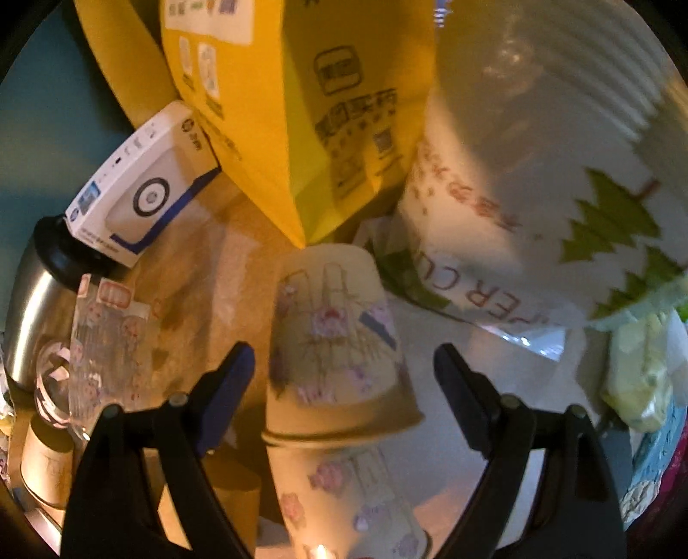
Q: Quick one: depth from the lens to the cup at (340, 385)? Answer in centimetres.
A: about 8.6 cm
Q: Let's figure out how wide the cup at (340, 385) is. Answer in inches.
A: about 2.1 in
